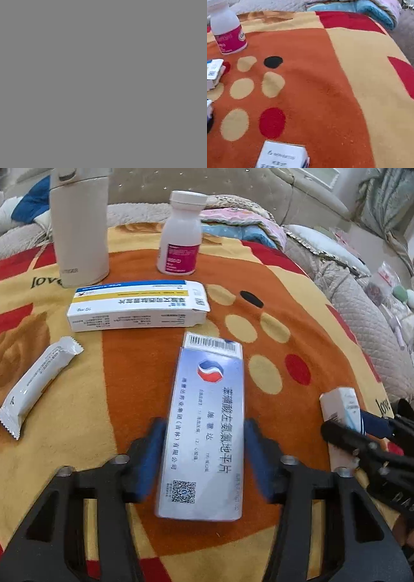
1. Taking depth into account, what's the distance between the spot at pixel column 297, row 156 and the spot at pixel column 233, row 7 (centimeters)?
118.1cm
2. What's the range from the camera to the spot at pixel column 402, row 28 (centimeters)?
79.4cm
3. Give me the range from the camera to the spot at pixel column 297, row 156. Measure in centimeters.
10.1cm
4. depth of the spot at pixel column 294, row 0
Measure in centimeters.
92.2cm
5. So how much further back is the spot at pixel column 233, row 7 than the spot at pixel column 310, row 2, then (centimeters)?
16.2cm
